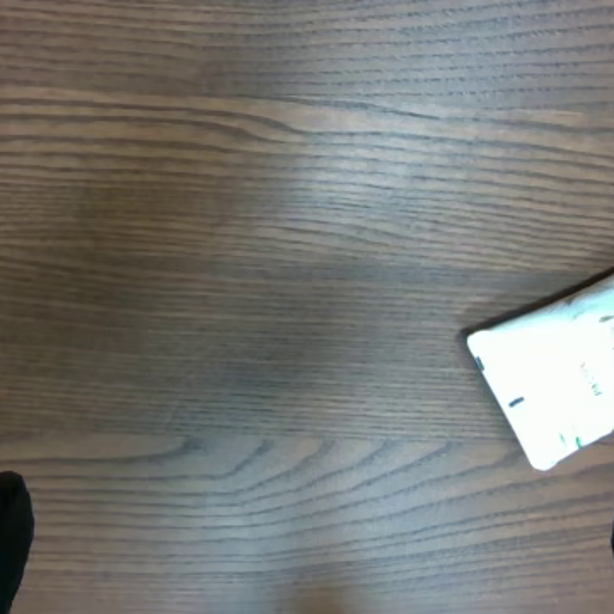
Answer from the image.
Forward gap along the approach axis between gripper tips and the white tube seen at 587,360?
16.0 centimeters in the pointing direction.
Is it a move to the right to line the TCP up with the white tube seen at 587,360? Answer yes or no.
Yes
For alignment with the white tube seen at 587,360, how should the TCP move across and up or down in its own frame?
Move 13.3 centimeters to the right and 6.9 centimeters down.
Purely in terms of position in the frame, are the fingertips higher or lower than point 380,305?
The fingertips are lower in the frame.
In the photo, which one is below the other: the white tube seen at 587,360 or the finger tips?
In the photo, the finger tips are below the white tube seen at 587,360.
